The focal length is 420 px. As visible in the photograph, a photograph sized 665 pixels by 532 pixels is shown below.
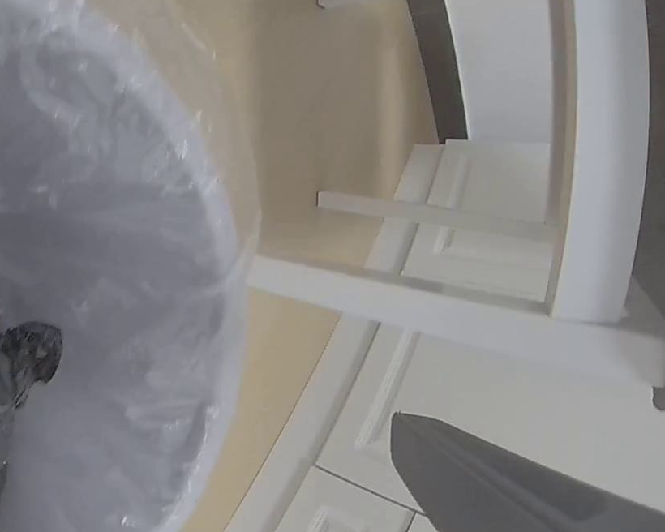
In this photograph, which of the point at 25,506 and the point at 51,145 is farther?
the point at 25,506

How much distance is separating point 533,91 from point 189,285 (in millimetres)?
1163

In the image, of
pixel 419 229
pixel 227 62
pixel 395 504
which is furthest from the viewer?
pixel 419 229

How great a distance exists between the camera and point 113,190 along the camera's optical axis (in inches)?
4.50

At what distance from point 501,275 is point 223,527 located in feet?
2.137

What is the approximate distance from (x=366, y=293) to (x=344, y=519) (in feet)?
1.677

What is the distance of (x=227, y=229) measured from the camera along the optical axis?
136 millimetres

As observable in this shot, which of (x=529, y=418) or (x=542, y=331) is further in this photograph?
(x=529, y=418)

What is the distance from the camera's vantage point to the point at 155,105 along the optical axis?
0.100 meters

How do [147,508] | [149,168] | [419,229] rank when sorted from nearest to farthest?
[149,168] → [147,508] → [419,229]

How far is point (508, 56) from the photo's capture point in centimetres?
98.6

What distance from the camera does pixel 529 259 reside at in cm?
79.5

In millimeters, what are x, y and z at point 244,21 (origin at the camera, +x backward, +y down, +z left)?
(-461, -300, 94)

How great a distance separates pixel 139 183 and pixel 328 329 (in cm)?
73.3

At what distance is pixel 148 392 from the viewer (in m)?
0.142

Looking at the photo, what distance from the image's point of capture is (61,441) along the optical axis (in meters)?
0.139

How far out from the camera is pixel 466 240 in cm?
87.0

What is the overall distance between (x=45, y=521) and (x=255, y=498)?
2.055 ft

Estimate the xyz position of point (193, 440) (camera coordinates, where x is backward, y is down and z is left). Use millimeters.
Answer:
(-145, 66, 48)

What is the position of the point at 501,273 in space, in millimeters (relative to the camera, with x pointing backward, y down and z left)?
(-795, 18, -313)

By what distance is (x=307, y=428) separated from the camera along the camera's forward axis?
73.4 centimetres

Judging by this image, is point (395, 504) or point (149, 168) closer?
point (149, 168)

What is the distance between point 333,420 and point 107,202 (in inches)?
26.77
